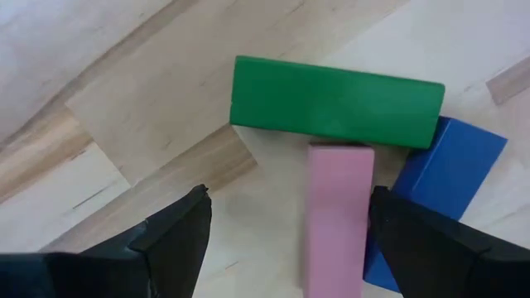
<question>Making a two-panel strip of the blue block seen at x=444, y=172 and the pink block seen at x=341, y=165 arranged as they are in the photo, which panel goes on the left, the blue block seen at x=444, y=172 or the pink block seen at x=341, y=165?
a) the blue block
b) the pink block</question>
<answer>b) the pink block</answer>
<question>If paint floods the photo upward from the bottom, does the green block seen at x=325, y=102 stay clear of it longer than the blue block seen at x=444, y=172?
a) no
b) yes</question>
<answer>b) yes</answer>
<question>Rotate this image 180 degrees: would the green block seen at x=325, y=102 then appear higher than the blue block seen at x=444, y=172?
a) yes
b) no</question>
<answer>b) no</answer>
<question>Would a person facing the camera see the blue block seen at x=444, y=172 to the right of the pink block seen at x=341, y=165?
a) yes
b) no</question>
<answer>b) no</answer>
